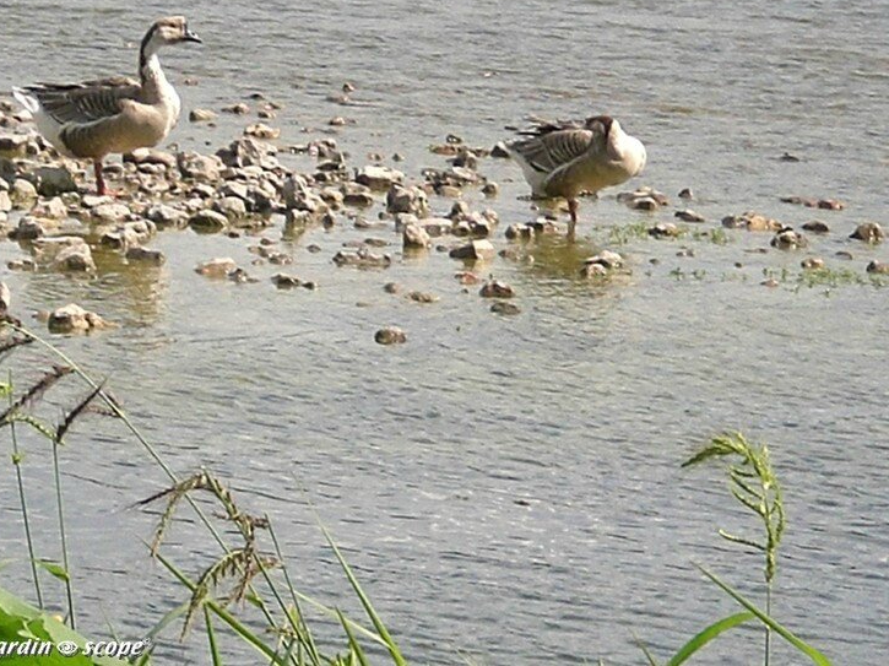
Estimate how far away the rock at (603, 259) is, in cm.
1887.5
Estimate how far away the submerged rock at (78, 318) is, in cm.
1596.9
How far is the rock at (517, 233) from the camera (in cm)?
2004.7
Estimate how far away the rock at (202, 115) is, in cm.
2564.1
